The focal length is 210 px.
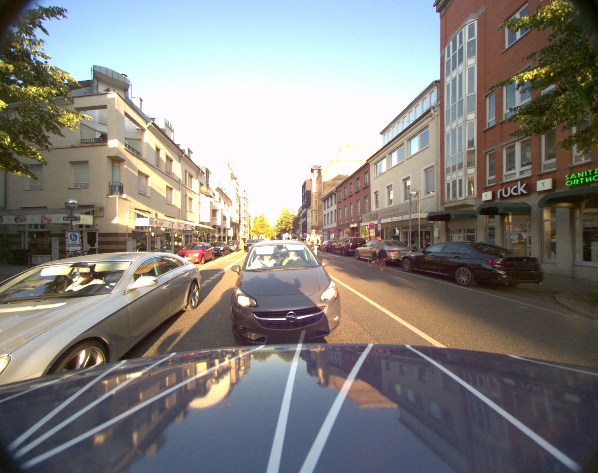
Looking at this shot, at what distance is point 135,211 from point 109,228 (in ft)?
7.24

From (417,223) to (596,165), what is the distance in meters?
8.25

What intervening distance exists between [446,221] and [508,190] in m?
3.44

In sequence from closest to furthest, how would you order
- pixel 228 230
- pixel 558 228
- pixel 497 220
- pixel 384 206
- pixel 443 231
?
pixel 558 228 → pixel 497 220 → pixel 443 231 → pixel 384 206 → pixel 228 230

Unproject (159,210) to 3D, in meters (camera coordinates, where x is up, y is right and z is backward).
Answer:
(2.33, -11.71, -17.49)

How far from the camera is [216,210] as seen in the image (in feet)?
113

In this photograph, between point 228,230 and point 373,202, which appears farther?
point 228,230

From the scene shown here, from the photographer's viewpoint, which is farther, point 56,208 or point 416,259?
point 56,208

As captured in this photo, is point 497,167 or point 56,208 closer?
point 497,167

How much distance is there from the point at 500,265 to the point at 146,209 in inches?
784

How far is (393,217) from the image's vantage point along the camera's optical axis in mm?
16381

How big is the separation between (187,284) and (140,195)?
1479cm

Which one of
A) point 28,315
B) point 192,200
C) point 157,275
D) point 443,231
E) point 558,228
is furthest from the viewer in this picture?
point 192,200

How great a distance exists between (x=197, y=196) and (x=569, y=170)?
29510mm

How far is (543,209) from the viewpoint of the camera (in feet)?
23.5

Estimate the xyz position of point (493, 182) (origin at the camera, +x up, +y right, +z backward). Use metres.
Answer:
(2.81, 9.73, -10.58)

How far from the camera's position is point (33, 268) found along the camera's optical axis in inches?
505

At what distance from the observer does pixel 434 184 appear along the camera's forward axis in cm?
1408

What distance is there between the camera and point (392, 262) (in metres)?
11.1

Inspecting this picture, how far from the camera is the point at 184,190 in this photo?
22497 millimetres

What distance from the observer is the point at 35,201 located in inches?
527

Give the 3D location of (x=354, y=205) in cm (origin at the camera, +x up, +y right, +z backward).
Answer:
(437, 707, -2733)

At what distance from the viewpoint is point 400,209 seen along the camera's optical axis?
51.0 feet
